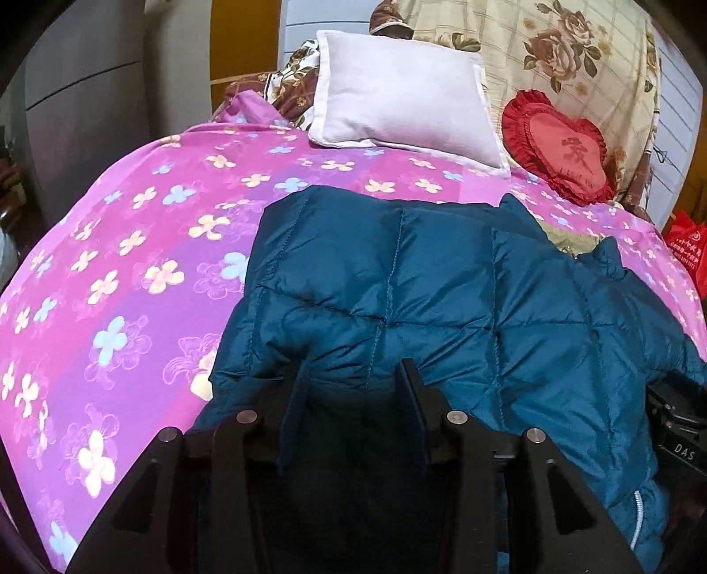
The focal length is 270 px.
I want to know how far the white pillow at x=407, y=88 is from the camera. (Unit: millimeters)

405

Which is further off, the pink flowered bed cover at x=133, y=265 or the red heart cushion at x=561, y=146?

red heart cushion

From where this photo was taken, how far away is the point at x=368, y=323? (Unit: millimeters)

122

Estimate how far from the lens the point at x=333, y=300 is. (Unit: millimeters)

122

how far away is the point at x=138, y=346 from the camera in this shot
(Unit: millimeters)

138

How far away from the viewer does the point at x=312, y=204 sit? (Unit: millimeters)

151

